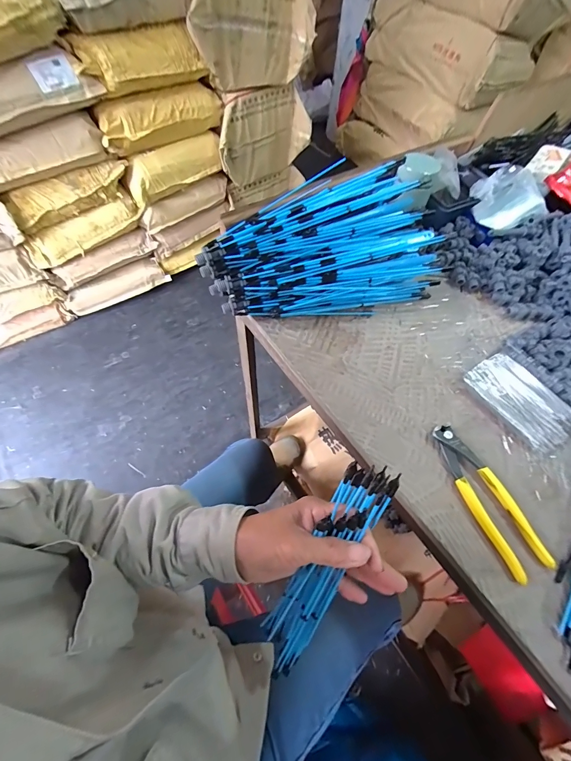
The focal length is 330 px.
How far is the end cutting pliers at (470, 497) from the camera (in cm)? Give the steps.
Edge pixels: (432, 434), (527, 578)
Actual size parallel to the image plane ≈ 19.1 cm
Apparent size = √((527 − 432)² + (578 − 434)²) = 173 px
Depth = focal length × actual size / apparent size = 330 × 19.1 / 173 = 36.4 cm
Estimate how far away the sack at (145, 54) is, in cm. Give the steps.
Edge pixels: (80, 67), (200, 54)
Actual size parallel to the image plane ≈ 37.0 cm
Apparent size = √((200 − 80)² + (67 − 54)²) = 121 px
Depth = focal length × actual size / apparent size = 330 × 37.0 / 121 = 100.9 cm
